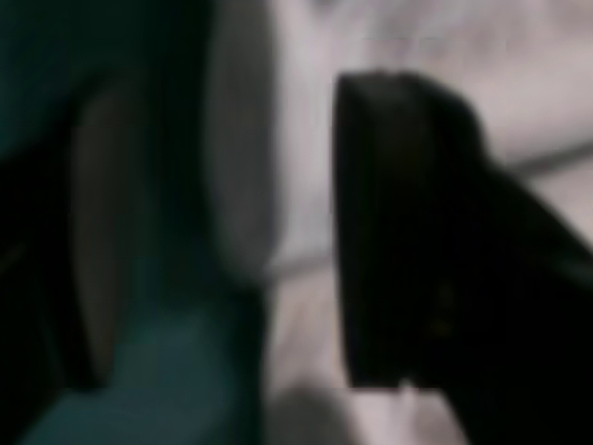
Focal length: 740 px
1. What's the camera's distance to the spot at pixel (x=539, y=227)?
roughly 79mm
2. How far would I have to move to get from the spot at pixel (x=212, y=159) to the spot at pixel (x=520, y=150) in a straight line?
roughly 127mm
3. Is distance camera to the spot at pixel (x=520, y=150) smaller than 400mm? Answer yes or no.
yes
4. Compute the depth of the spot at pixel (x=212, y=159) in camera coordinates.
roughly 187mm
5. The spot at pixel (x=197, y=355) — depth?
roughly 203mm
6. Depth of the spot at pixel (x=200, y=200) from the viewer?
roughly 195mm
7. For this image, determine the depth of the spot at pixel (x=351, y=3).
roughly 194mm
8. How far away from the viewer does the spot at pixel (x=226, y=214) sit?
roughly 188mm
